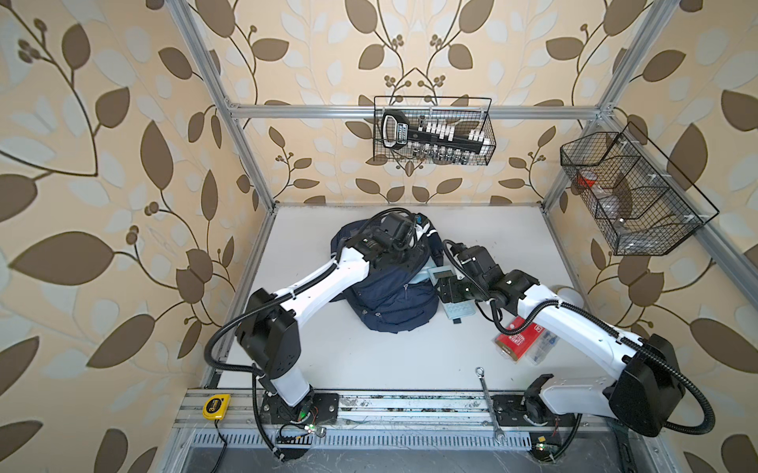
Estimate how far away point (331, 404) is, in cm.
75.6
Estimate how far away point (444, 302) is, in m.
0.746
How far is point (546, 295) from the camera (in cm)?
53.9
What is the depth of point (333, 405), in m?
0.753
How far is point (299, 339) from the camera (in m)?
0.479
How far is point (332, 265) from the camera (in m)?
0.528
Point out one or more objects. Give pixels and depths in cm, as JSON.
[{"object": "clear plastic box", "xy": [541, 348], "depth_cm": 84.4}]
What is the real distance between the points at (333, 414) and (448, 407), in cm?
29.9
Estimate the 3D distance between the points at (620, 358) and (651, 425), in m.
0.099
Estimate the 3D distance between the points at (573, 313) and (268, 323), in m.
0.523
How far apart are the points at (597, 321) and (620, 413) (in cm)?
14.1
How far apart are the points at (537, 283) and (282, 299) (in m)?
0.469
